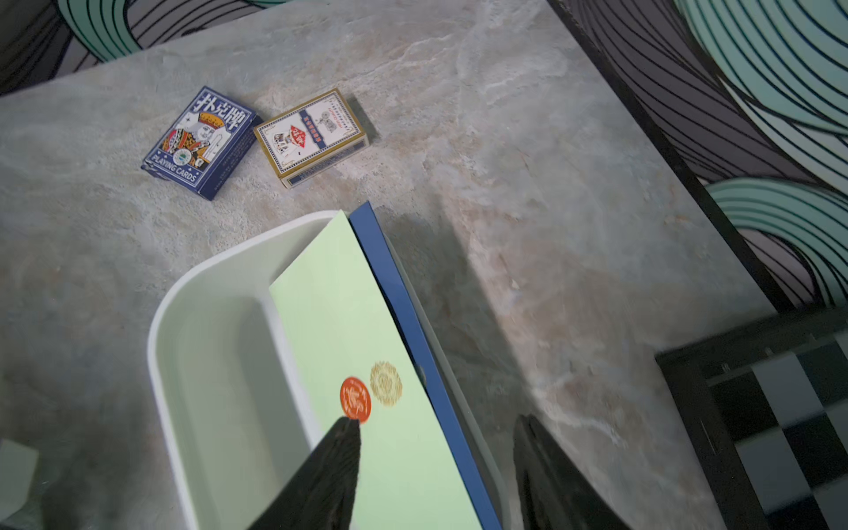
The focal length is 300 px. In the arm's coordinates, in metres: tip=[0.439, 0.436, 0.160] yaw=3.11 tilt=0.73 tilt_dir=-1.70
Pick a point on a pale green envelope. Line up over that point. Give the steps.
Pale green envelope: pixel (342, 335)
Spot straight below the gripper: (422, 398)
Offset right in the image ≈ -0.051 m
Offset up in the image ≈ 0.030 m
Image right, in the arm's axes = (cos(yaw), sin(yaw)) = (cos(3.11), sin(3.11)) = (-1.000, 0.032)
Image up, in the arm's axes = (-sin(yaw), cos(yaw)) = (-0.032, -1.000)
Move = offset right × image right + offset up × image up = -0.051 × (-1.000, 0.032) + 0.030 × (-0.032, -1.000) = (0.050, -0.032) m
Target = tip + move = (0.439, 0.436) + (0.050, -0.032) = (0.489, 0.404) m
Distance to move = √(0.050² + (-0.032)²) = 0.059 m
Lined up already (within 0.02 m)? 0.059 ≥ 0.02, so no
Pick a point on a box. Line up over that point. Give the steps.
Box: pixel (207, 140)
Spot straight below the gripper: (422, 398)
Offset right in the image ≈ -0.188 m
Offset up in the image ≈ 0.185 m
Image right, in the arm's axes = (cos(yaw), sin(yaw)) = (cos(3.11), sin(3.11)) = (-1.000, 0.032)
Image up, in the arm's axes = (-sin(yaw), cos(yaw)) = (-0.032, -1.000)
Move = offset right × image right + offset up × image up = -0.188 × (-1.000, 0.032) + 0.185 × (-0.032, -1.000) = (0.182, -0.191) m
Target = tip + move = (0.439, 0.436) + (0.182, -0.191) = (0.621, 0.245) m
Distance to move = √(0.182² + (-0.191)²) = 0.264 m
Lined up already (within 0.02 m)? 0.264 ≥ 0.02, so no
